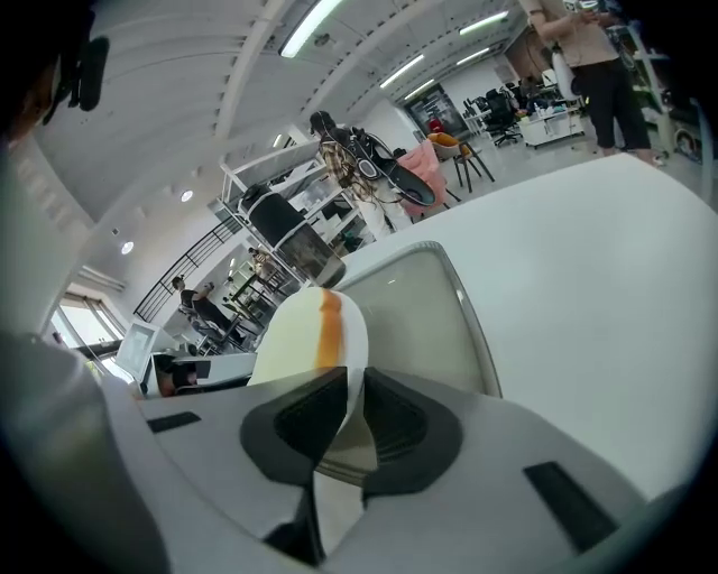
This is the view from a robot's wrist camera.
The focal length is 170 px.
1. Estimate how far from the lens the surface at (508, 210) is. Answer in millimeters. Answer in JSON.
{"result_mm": 162}
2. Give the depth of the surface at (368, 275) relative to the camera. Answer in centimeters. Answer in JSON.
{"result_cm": 28.3}
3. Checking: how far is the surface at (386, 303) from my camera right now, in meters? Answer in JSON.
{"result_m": 0.200}
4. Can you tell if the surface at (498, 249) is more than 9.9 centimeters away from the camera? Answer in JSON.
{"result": true}
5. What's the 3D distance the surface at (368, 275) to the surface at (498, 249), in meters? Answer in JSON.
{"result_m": 0.190}
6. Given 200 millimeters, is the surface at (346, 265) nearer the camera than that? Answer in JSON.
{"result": false}
